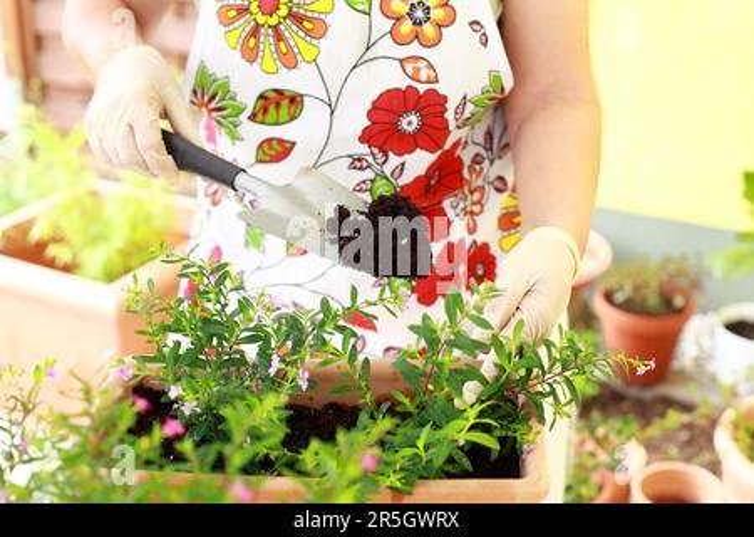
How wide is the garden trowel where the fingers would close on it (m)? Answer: roughly 0.07 meters
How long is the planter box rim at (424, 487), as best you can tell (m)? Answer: roughly 0.31 meters
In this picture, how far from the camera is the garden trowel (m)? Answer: roughly 1.38 meters
